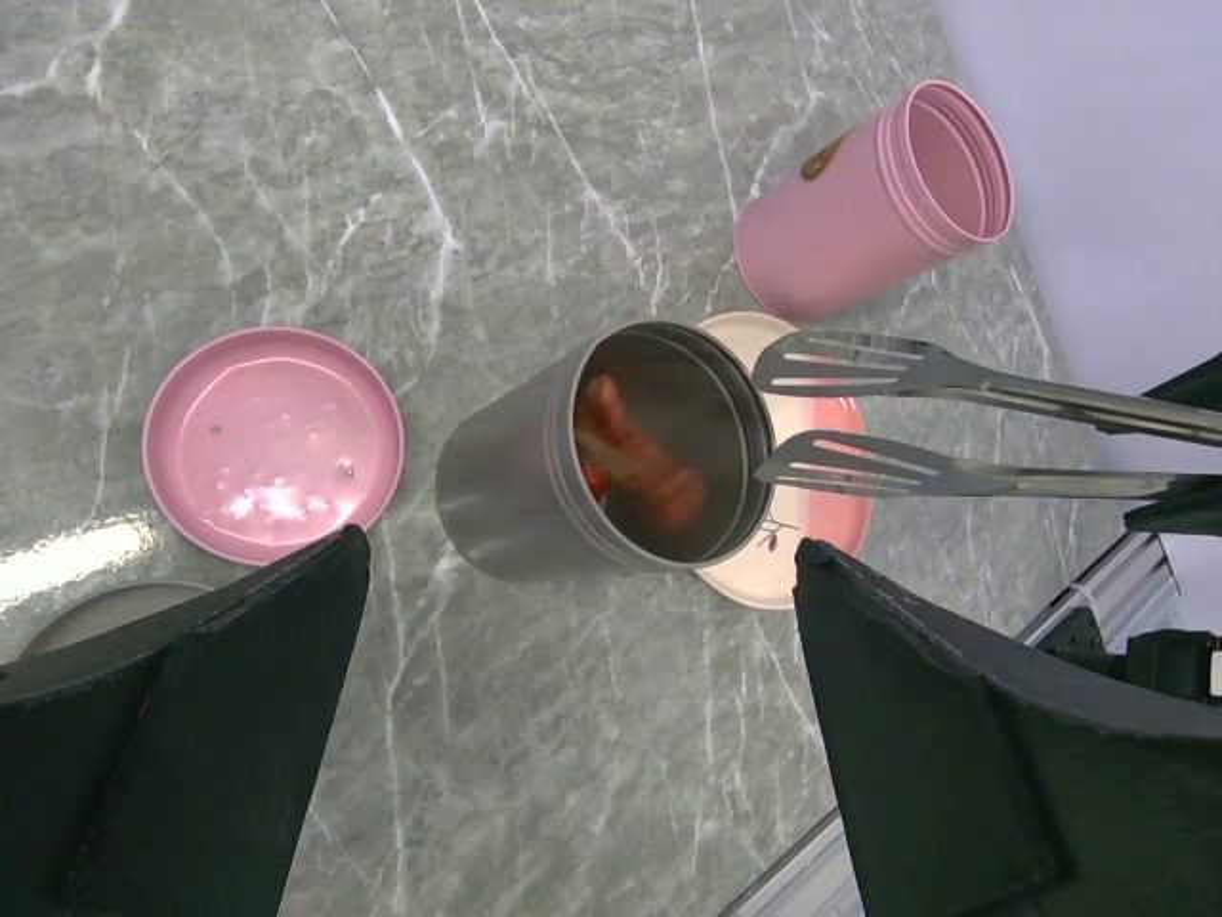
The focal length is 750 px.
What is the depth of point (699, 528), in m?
0.348
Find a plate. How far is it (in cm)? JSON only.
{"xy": [273, 428], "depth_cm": 36.4}
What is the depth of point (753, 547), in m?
0.509
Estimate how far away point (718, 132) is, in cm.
57.2
